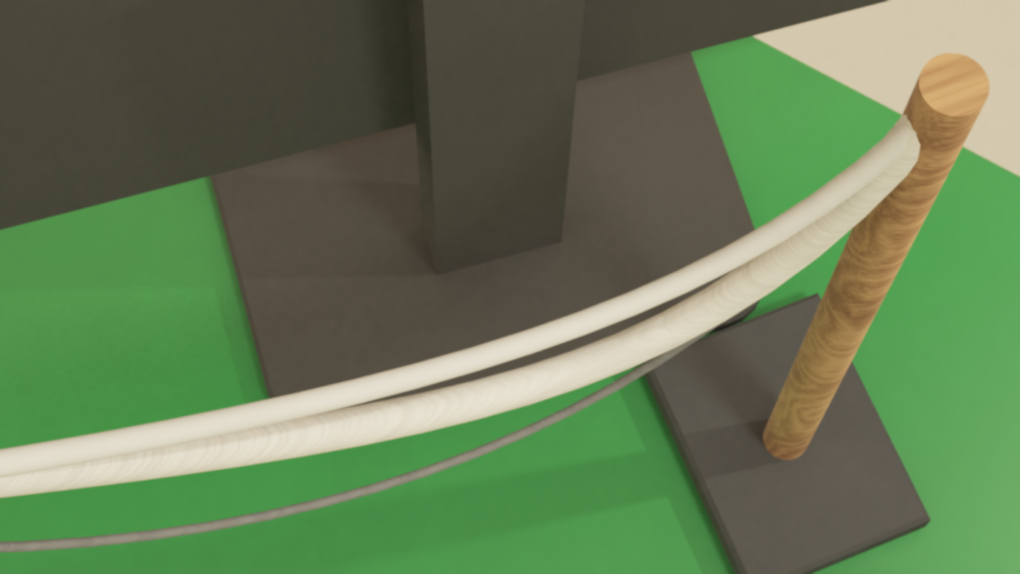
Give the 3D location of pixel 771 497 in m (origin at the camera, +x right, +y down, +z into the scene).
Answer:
(0.107, 0.086, 0.843)

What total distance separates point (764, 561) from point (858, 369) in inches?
3.91

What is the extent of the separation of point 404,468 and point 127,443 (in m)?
0.328

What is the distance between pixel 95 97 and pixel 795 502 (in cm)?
32.9

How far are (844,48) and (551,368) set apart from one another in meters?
1.362

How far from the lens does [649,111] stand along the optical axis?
91.0cm

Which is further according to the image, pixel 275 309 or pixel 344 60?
pixel 275 309

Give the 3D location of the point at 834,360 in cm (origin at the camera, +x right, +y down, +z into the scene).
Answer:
(11.5, 2.6, 73.2)

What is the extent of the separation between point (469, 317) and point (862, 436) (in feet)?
0.562

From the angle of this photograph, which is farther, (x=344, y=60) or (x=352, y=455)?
(x=352, y=455)

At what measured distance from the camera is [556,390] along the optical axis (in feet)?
2.097

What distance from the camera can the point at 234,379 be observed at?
874 millimetres

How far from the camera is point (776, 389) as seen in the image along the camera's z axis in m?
0.860

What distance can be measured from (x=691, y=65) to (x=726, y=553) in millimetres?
220

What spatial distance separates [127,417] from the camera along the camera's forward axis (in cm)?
86.7

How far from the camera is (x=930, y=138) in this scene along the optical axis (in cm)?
56.0

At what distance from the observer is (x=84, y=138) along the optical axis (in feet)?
2.408

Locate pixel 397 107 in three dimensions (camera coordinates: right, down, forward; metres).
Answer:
(-0.043, -0.068, 0.783)

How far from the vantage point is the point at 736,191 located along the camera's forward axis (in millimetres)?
897

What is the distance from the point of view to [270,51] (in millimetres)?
714

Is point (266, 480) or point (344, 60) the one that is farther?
point (266, 480)
